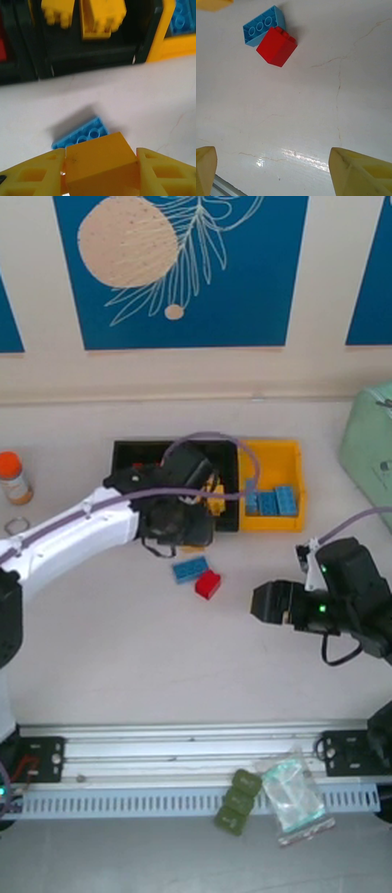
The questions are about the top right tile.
Q: how far ahead along the gripper direction is the red lego seen at column 276, row 46
Report lengths in millimetres.
A: 148 mm
Q: What is the up/down distance the TCP must travel in the tool frame to align with the red lego seen at column 276, row 46 in millimetres?
A: 32 mm up
Q: In the left-right direction, how far is the red lego seen at column 276, row 46 from the fingers in millimetres?
A: 5 mm right
